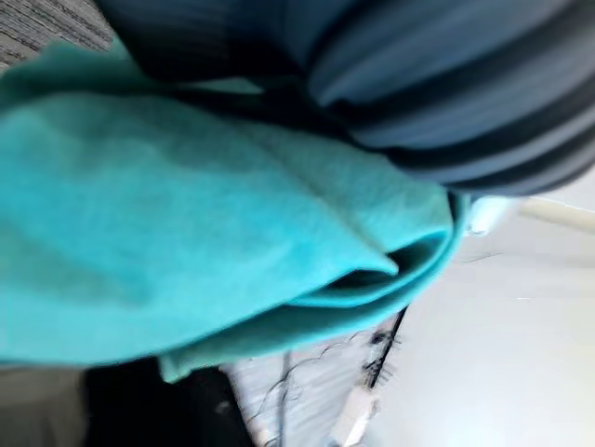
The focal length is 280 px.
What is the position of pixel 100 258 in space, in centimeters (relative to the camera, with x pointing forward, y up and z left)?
(7.7, -0.7, 5.6)

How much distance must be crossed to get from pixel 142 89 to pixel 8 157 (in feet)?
0.123

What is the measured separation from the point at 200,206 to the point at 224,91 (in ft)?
0.116

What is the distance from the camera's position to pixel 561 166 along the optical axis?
2.94 inches

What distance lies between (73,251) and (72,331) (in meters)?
0.024

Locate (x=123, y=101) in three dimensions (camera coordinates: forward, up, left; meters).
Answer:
(0.077, 0.035, 0.049)

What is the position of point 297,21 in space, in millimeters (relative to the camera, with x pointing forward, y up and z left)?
(61, 45, 2)

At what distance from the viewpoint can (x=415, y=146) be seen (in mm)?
76

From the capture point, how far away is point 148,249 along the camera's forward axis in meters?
0.078

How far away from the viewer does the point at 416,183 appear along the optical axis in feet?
0.306

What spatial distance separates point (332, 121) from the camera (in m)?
0.088

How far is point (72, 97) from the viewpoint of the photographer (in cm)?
7.3

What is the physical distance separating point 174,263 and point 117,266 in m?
0.015

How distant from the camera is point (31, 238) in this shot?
0.073 metres

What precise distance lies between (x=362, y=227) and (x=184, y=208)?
0.054 meters

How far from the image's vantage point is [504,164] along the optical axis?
2.87 inches

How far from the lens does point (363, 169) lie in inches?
3.61

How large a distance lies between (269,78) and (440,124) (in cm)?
4.8
